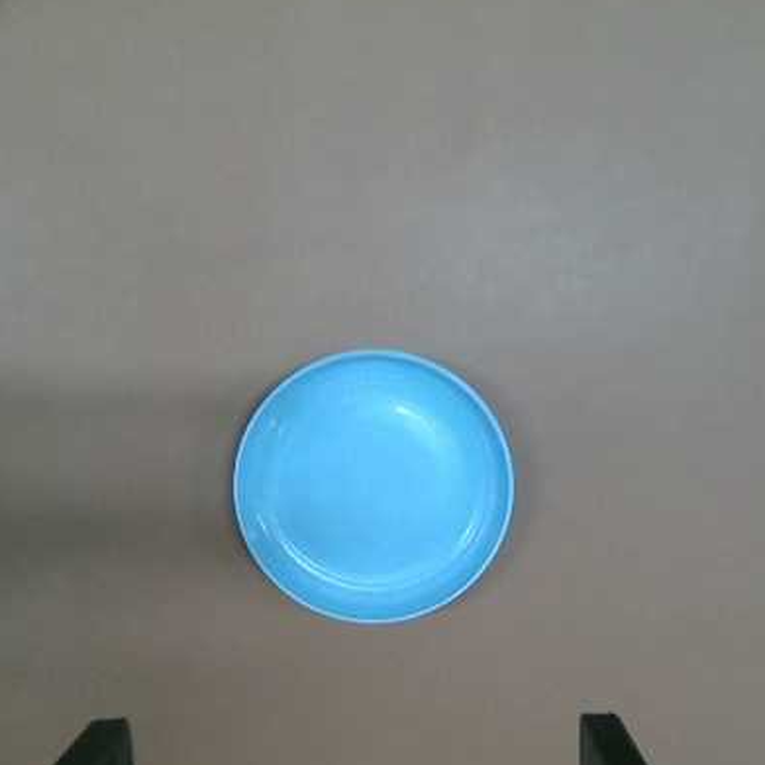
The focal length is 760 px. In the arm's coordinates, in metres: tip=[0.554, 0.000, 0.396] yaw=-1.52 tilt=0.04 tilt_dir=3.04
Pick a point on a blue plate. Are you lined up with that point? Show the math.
Blue plate: at (375, 467)
Where the gripper would land: (391, 447)
Error right in the image ≈ -0.012 m
Error up in the image ≈ -0.015 m
Image right, in the arm's axes = (cos(yaw), sin(yaw)) = (cos(-1.52), sin(-1.52)) = (0.051, -0.999)
Image up, in the arm's axes = (-sin(yaw), cos(yaw)) = (0.999, 0.051)
Move = error right * image right + error up * image up = -0.012 * (0.051, -0.999) + (-0.015) * (0.999, 0.051) = (-0.016, 0.011) m
Target = tip + move = (0.554, 0.000) + (-0.016, 0.011) = (0.538, 0.011) m
Length of the move = sqrt((-0.016)^2 + 0.011^2) = 0.019 m
Lined up (within 0.02 m)? 0.019 < 0.02, so yes
